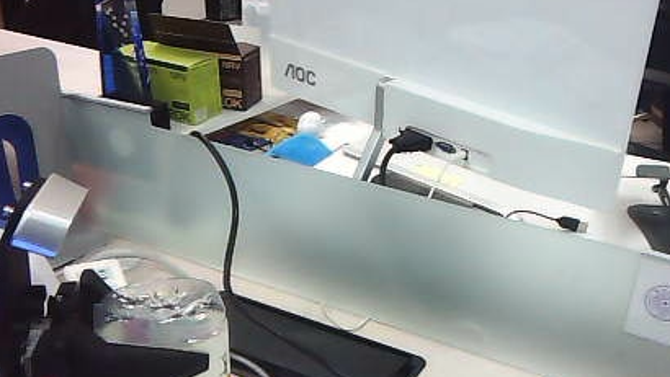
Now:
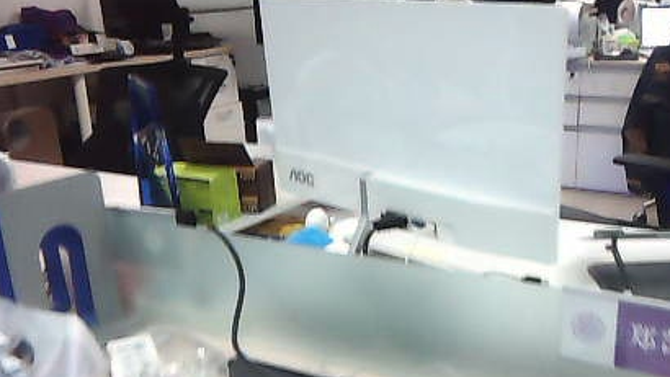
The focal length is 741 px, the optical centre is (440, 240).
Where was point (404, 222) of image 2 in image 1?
[428, 144]
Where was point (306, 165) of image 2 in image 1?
[307, 60]
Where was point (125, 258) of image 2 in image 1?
[84, 159]
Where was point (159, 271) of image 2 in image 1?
[127, 179]
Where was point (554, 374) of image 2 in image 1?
[611, 349]
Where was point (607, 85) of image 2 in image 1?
out of view
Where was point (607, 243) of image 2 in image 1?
[652, 184]
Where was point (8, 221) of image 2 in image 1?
out of view
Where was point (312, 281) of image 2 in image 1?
[320, 211]
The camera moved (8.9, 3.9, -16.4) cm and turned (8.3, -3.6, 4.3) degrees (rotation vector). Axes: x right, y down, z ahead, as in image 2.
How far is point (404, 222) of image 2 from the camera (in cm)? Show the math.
Match in image 1: (428, 144)
Lens distortion: small
Without the rotation = (428, 144) rotated by (-8.3, 3.6, -4.3) degrees = (471, 251)
Shift in x = 471 - 404 = 67 px
Pixels from centre = 471 - 440 = 31 px
Depth = (focal length * move right - pixels from centre * move ahead) / shift = (741 * 8.9 - 31 * (-16.4)) / 67 = (6594.9 - (-508.4)) / 67 = 7103.3 / 67 = 106.0 cm
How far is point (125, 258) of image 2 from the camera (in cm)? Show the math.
Match in image 1: (84, 159)
Lens distortion: small
Without the rotation = (84, 159) rotated by (-8.3, 3.6, -4.3) degrees = (140, 292)
Shift in y = 292 - 258 = 34 px
Pixels from centre = 292 - 240 = 52 px
Depth = (focal length * move down - pixels from centre * move ahead) / shift = (741 * 3.9 - 52 * (-16.4)) / 34 = (2889.9 - (-852.8)) / 34 = 3742.7 / 34 = 110.1 cm
